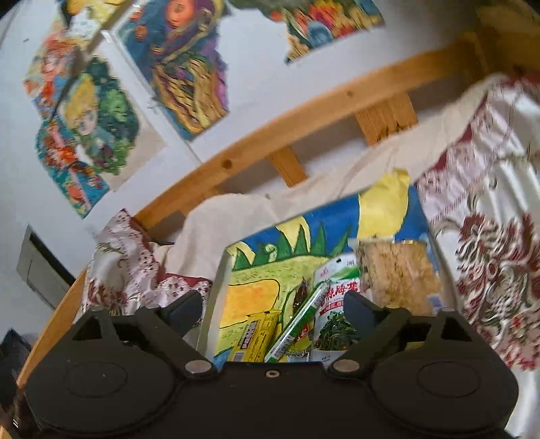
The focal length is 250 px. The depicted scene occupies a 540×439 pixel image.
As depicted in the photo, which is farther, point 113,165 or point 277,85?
point 113,165

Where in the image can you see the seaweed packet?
(337, 314)

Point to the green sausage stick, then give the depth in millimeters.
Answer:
[297, 327], 293 millimeters

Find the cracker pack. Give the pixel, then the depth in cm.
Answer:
(395, 273), 23.2 cm

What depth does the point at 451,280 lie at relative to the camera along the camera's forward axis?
0.657 feet

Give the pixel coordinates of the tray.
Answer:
[216,287]

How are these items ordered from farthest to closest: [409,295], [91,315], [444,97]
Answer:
[444,97], [409,295], [91,315]

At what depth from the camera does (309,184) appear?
18.58 inches

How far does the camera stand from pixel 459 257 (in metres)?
0.23

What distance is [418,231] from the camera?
0.912ft

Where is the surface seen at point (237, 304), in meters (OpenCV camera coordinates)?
(-0.060, 0.120, 0.415)

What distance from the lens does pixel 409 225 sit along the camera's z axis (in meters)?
0.30

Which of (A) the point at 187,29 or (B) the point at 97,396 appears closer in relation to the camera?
(B) the point at 97,396

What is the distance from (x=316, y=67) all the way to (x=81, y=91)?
627 mm

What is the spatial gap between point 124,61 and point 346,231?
63.0 centimetres

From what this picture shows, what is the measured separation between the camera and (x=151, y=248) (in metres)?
0.58

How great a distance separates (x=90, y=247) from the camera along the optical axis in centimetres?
82.5

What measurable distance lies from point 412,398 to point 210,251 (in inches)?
18.93

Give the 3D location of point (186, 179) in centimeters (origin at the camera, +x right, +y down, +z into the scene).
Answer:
(-19.6, -12.1, 53.9)

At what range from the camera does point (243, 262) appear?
1.557 feet

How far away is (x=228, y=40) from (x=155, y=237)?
1.755ft
